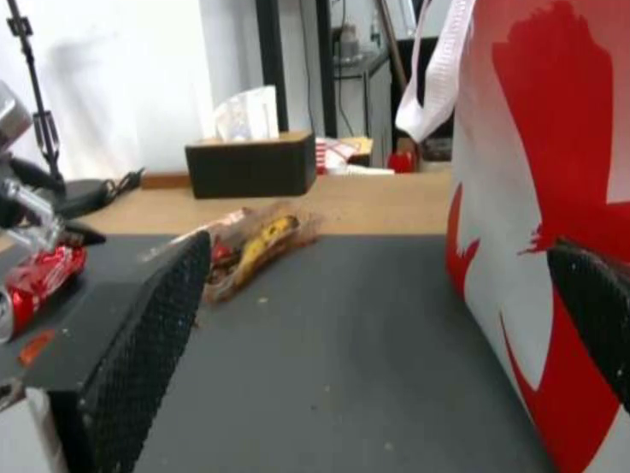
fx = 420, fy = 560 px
- hey which is further back, point x=323, y=464 or point x=338, y=37
- Point x=338, y=37
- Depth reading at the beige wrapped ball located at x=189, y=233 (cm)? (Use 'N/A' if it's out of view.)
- N/A
